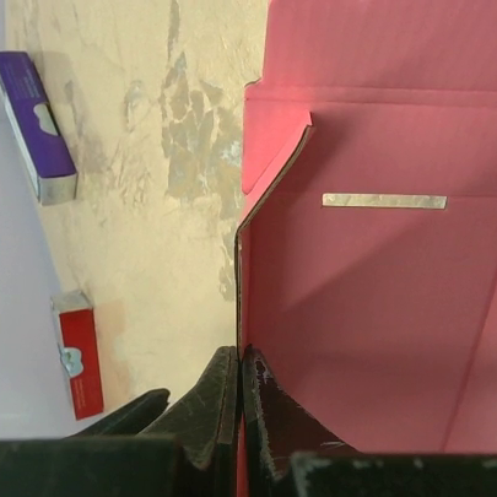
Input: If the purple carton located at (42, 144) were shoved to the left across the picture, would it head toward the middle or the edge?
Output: the edge
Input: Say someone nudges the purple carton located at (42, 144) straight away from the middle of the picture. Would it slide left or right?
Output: left
